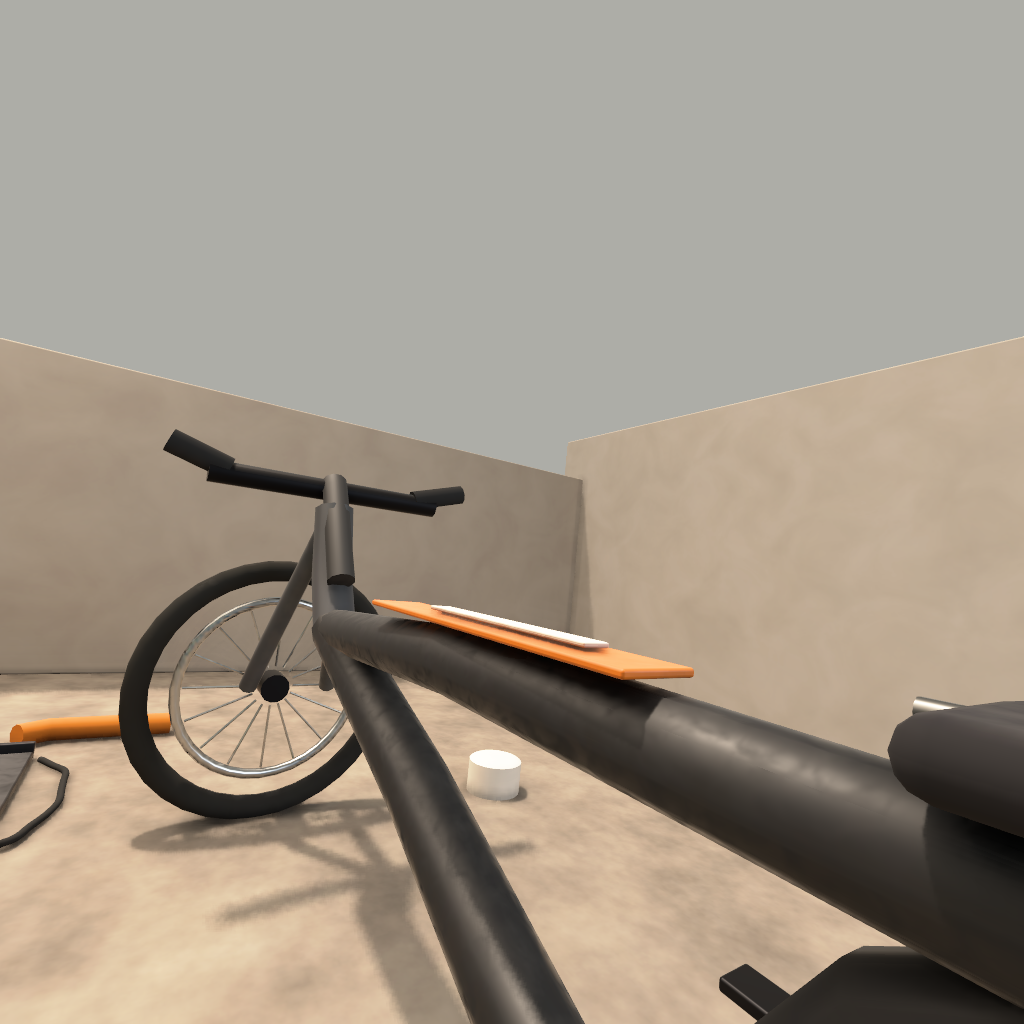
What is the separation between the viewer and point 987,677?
6.923 feet

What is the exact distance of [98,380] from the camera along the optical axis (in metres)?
2.61

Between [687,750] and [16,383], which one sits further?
[16,383]

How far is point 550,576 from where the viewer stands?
411.1 cm

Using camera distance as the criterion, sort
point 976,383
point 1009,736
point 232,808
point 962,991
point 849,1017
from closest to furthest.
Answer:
point 1009,736 → point 962,991 → point 849,1017 → point 232,808 → point 976,383

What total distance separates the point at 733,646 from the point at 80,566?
11.107 ft

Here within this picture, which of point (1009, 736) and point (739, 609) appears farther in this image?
point (739, 609)

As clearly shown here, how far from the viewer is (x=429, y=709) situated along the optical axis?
2.54m

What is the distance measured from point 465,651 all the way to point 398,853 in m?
0.96

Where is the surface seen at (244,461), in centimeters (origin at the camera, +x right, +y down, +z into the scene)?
(-148.2, -28.0, 295.6)

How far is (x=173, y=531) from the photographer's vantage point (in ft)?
9.05

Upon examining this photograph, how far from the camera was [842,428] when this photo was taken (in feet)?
8.90

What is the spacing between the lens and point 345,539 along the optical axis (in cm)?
118.5

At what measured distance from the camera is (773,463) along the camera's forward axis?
9.815ft

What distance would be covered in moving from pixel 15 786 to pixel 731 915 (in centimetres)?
174.6

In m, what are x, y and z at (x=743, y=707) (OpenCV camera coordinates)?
(1.268, 1.071, 2.922)

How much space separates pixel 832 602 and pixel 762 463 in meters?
0.85

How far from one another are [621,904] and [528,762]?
0.84 metres

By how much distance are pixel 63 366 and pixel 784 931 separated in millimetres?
3432

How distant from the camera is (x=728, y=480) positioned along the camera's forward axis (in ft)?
10.54

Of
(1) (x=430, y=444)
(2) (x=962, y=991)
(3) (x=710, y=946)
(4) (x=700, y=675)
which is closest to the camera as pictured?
(2) (x=962, y=991)

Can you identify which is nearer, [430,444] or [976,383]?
[976,383]

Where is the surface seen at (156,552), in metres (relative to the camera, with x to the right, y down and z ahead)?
(-1.808, 0.206, 2.714)
